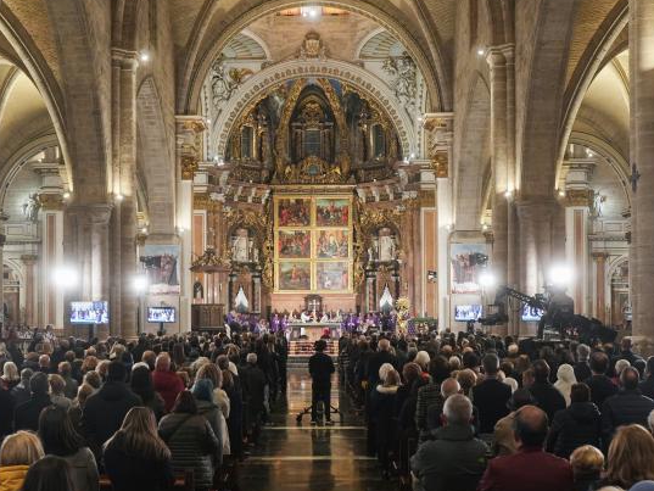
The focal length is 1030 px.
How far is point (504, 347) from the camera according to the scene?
55.9ft

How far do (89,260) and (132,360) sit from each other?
9.27 m

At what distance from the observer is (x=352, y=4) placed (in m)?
34.5

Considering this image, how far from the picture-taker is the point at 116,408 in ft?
25.0

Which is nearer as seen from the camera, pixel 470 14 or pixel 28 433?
pixel 28 433

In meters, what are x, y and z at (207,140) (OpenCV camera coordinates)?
(-4.75, -4.17, 40.89)

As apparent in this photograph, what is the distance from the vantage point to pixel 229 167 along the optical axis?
41.2 metres

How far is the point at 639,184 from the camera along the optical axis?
13.5m

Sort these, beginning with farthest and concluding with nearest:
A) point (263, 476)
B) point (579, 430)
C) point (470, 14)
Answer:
point (470, 14) > point (263, 476) > point (579, 430)

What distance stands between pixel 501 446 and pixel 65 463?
3.02 meters

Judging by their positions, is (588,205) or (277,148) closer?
(588,205)

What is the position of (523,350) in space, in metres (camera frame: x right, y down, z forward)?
(2.92, 1.56, 15.40)

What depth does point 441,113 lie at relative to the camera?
1304 inches

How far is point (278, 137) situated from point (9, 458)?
1606 inches

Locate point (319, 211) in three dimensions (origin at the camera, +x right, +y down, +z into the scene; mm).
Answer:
(-323, -1495, 45129)

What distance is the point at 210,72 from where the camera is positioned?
40.1 m

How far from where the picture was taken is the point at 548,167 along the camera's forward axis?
22721 millimetres

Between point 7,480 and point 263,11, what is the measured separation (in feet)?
103

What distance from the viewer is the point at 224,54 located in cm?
4107

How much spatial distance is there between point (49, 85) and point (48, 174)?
13134 mm

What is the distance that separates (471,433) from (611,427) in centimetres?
199

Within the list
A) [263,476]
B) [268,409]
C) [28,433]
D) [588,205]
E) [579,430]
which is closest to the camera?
[28,433]
